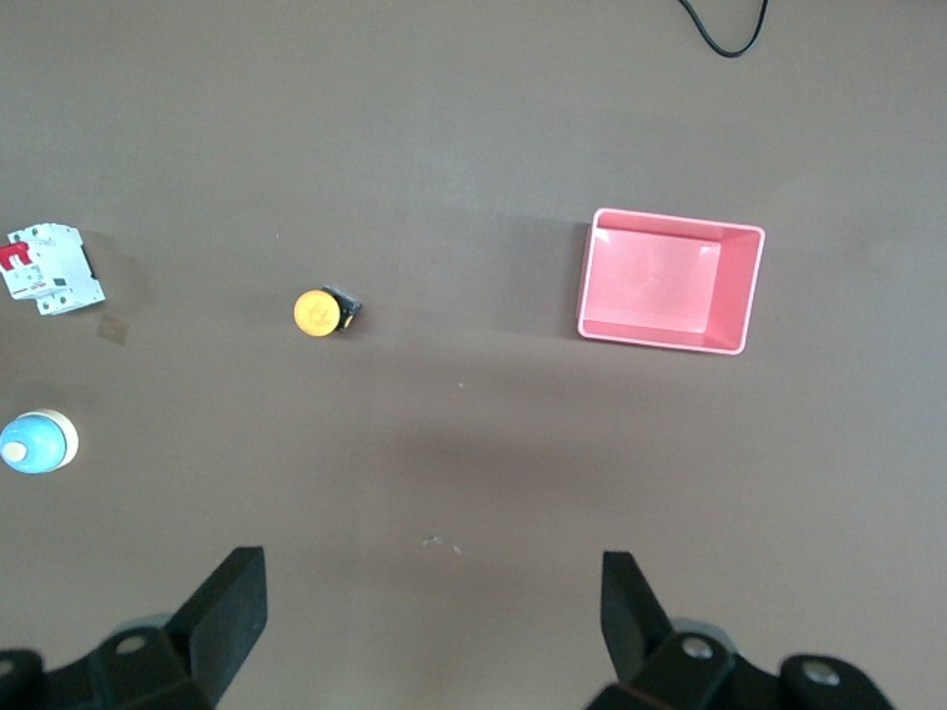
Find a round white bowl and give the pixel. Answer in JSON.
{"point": null}
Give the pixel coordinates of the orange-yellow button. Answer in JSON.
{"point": [320, 311]}
